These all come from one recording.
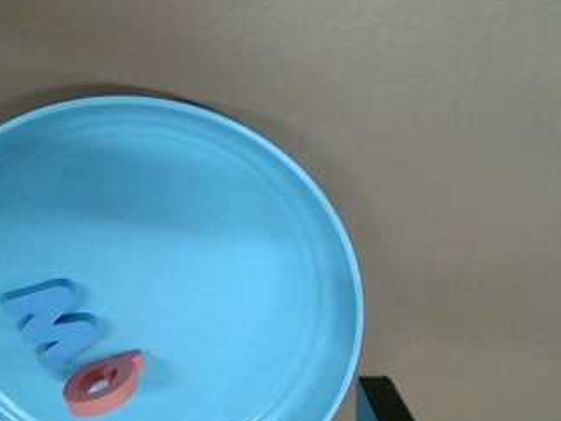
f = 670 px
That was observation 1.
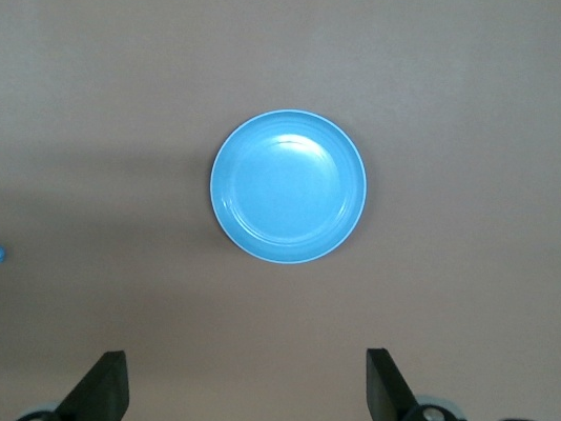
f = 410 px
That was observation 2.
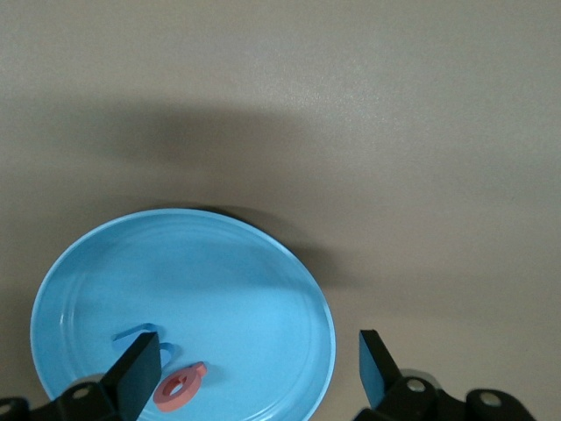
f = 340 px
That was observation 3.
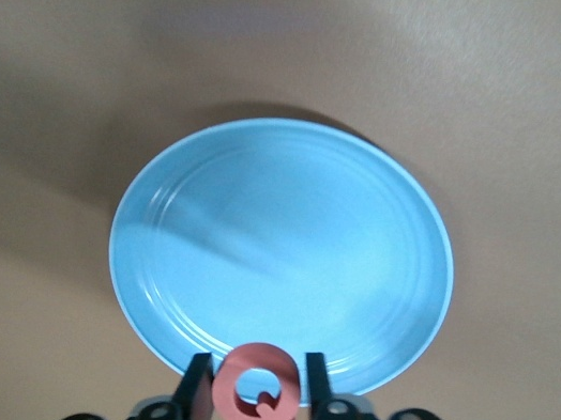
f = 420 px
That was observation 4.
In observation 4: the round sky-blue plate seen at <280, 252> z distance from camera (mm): 251
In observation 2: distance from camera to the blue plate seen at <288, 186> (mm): 531
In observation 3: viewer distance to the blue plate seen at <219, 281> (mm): 229
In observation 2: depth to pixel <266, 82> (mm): 506
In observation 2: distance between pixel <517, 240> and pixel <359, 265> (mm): 213
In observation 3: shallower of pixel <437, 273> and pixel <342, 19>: pixel <342, 19>
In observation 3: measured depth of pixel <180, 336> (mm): 240
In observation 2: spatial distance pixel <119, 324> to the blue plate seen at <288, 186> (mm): 316
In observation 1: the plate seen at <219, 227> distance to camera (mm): 289
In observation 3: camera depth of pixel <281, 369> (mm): 247
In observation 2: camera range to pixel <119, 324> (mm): 580
